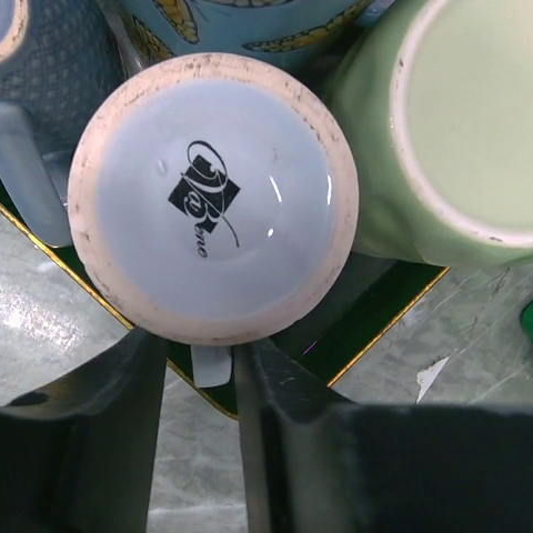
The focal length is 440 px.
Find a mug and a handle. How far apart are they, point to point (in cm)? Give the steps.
Mug: pixel (450, 99), depth ~ 10.5 cm
Handle: pixel (1, 124), depth ~ 11.1 cm
Gap across the image ~ 11.2 cm
Depth gap = 11.1 - 10.5 = 0.6 cm
Straight-line distance = sqrt(gap across the image**2 + depth gap**2) = sqrt(11.2**2 + 0.6**2) = 11.2 cm
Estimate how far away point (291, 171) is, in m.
0.100
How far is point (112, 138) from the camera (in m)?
0.095
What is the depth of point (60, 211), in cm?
13.5
